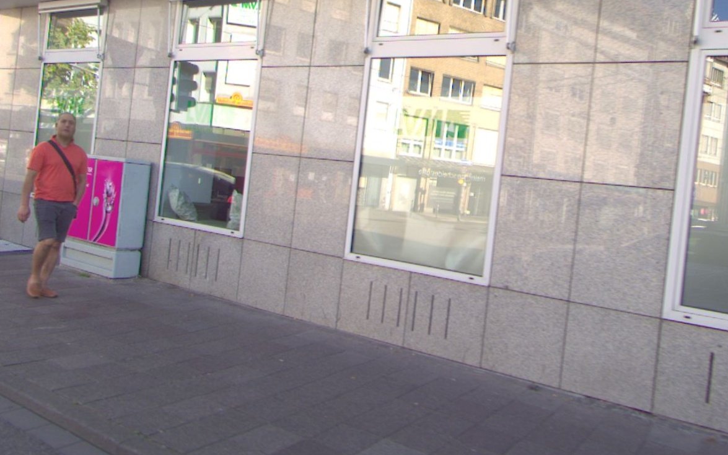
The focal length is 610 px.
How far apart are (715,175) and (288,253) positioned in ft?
12.6

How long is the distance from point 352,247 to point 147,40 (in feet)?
12.7

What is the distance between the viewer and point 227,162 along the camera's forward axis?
12.3 metres

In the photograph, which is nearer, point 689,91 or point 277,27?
point 689,91

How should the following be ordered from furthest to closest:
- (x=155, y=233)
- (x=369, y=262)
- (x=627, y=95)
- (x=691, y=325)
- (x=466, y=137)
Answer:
1. (x=155, y=233)
2. (x=369, y=262)
3. (x=466, y=137)
4. (x=627, y=95)
5. (x=691, y=325)

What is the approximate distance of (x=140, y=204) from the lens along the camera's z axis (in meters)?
7.31

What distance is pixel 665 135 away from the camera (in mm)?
4084

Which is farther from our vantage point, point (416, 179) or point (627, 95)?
point (416, 179)

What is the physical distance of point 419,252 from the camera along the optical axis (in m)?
5.29

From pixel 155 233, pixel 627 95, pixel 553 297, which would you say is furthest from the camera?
pixel 155 233

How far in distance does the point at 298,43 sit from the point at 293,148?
1007 millimetres

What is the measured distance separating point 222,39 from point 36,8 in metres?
2.90

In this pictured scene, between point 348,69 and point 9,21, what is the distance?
21.0 ft

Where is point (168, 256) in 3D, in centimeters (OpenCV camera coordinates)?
(-219, 31, 717)

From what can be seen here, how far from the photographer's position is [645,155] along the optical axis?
417 centimetres

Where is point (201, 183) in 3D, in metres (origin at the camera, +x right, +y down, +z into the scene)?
(-2.01, -0.54, 7.79)

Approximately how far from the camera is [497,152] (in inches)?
186

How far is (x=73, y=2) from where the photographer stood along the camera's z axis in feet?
26.9

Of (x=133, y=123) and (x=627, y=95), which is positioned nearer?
(x=627, y=95)

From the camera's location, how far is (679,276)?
4065 mm

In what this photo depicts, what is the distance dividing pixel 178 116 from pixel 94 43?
9.93 ft

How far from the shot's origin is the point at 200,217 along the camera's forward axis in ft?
24.5

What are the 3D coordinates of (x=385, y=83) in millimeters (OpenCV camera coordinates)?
(215, -1347, 5898)
